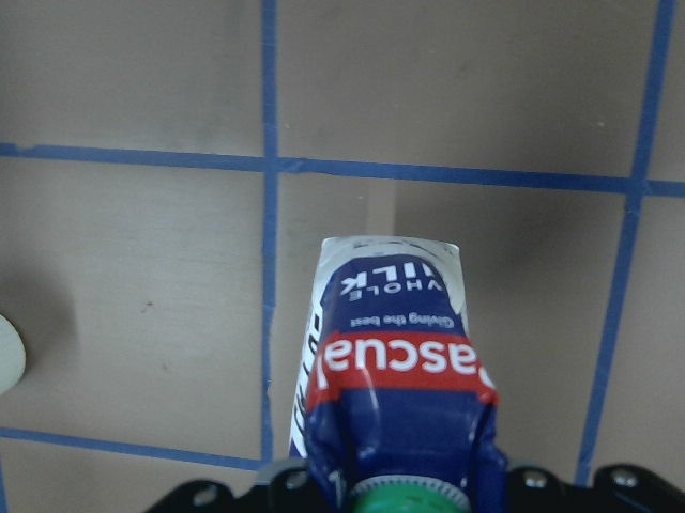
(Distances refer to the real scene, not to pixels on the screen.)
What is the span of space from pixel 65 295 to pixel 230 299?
132 millimetres

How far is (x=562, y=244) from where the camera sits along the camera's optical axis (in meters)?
0.33

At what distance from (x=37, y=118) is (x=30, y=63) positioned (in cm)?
3.7

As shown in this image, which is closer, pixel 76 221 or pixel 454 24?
pixel 454 24

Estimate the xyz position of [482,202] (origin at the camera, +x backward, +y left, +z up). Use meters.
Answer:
(-0.325, -0.088, 0.033)

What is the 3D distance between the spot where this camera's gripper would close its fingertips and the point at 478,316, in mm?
201

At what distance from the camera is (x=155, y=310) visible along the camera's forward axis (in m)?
0.37

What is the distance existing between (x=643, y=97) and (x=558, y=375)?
0.19m

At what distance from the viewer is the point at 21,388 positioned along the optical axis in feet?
1.33

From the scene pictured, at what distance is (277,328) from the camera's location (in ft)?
1.20

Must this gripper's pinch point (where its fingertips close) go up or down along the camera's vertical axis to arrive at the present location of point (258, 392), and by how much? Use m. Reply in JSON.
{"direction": "down", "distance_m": 0.047}

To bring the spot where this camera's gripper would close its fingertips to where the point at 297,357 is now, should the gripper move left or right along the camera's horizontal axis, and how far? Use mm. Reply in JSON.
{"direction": "left", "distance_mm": 49}

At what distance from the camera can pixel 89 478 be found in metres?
0.42

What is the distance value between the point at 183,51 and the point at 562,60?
24.1 cm

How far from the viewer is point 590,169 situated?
31.2cm

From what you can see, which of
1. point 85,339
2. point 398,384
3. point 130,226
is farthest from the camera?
point 85,339

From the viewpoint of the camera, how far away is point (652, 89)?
11.70 inches

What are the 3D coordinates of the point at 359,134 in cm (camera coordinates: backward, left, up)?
(-32.5, -0.7, 7.8)

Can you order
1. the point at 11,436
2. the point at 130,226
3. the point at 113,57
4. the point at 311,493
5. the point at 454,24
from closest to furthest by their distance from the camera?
the point at 311,493 < the point at 454,24 < the point at 113,57 < the point at 130,226 < the point at 11,436

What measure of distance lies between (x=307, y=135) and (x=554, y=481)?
0.27 metres

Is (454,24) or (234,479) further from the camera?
(234,479)

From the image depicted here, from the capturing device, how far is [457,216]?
329 millimetres

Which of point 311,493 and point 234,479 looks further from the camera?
point 234,479

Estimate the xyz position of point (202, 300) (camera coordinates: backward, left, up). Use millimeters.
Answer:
(-367, 108, -35)

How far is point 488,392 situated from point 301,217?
0.754 feet

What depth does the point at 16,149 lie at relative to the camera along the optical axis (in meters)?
0.36

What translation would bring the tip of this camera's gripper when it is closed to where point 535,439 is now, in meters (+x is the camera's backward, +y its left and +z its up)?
(-0.201, -0.126, -0.076)
